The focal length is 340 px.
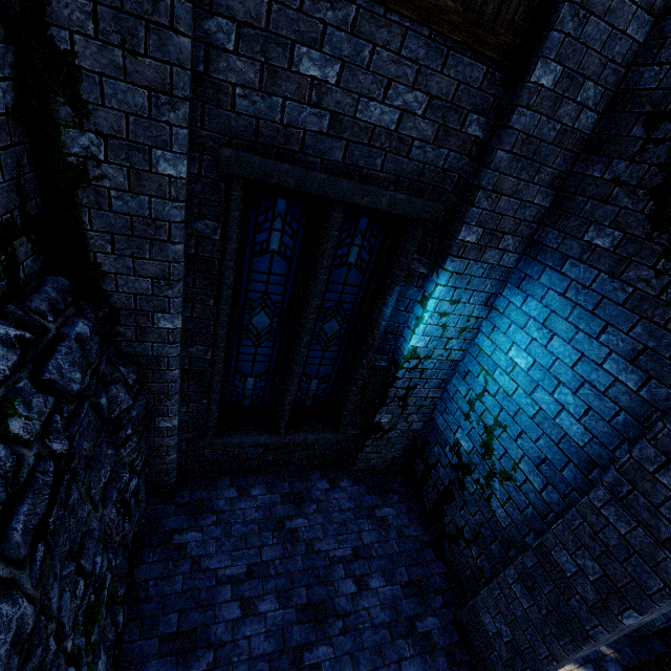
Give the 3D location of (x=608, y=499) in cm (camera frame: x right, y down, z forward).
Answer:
(238, 143, 292)

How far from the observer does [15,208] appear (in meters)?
2.40

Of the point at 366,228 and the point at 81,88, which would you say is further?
the point at 366,228

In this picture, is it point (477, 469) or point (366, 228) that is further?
point (477, 469)

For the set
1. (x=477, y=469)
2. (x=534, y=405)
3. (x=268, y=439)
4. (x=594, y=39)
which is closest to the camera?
(x=594, y=39)

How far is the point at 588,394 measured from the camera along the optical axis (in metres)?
3.41

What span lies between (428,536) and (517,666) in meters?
1.89

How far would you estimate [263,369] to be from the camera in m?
4.93

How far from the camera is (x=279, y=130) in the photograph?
9.82 feet

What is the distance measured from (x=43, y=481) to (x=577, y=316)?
477cm

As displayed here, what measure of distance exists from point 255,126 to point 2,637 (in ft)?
11.9

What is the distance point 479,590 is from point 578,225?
15.6ft

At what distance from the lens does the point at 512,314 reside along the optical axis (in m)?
4.34

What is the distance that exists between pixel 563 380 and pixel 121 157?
4664 millimetres

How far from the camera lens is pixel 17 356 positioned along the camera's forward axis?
2240 mm

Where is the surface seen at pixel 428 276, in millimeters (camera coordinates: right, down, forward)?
(1185, -757, 4285)

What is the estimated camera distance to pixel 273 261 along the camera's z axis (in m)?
4.04

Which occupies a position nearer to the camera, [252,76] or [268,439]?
[252,76]

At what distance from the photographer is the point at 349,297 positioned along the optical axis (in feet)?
15.1

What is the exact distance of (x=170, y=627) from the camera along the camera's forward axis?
146 inches

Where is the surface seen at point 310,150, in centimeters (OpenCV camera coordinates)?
(-23, -174, 315)

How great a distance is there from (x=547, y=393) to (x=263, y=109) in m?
4.10

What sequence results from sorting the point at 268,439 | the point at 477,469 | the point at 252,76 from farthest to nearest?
the point at 268,439, the point at 477,469, the point at 252,76
